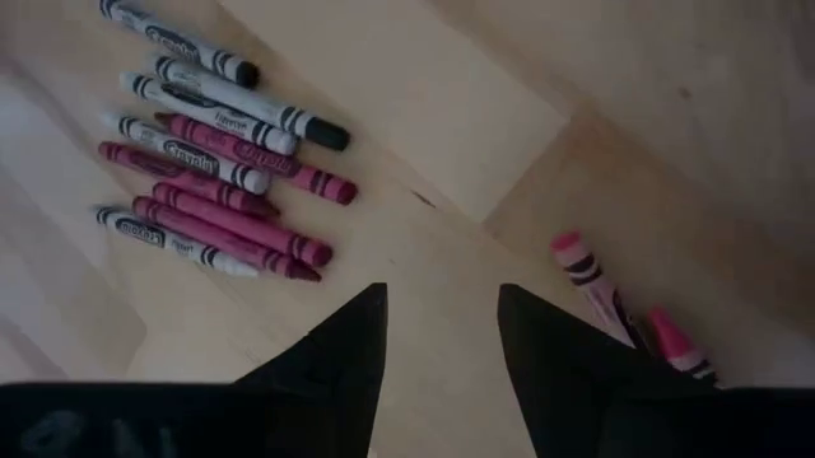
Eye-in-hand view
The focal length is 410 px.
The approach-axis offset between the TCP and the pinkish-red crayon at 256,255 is 44 mm.
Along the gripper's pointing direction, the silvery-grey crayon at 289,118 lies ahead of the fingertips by 47 mm.
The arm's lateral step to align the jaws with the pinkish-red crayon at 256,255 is 68 mm left.
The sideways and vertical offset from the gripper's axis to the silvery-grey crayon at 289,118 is 51 mm left and 44 mm up.
